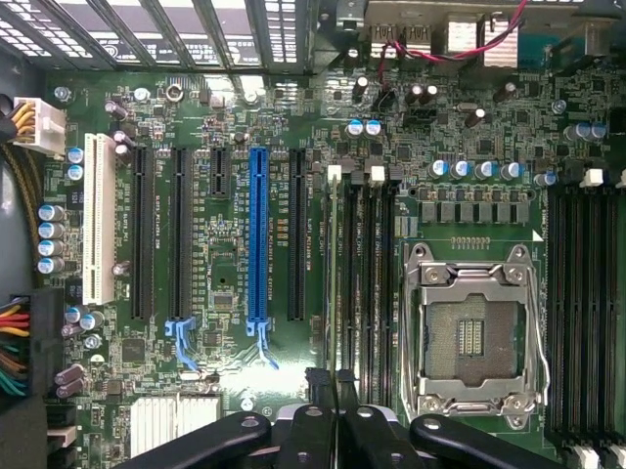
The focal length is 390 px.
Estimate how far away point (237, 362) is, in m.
0.211
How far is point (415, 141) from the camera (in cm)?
21.5
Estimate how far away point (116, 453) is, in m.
0.208
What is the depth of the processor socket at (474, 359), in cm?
21.8
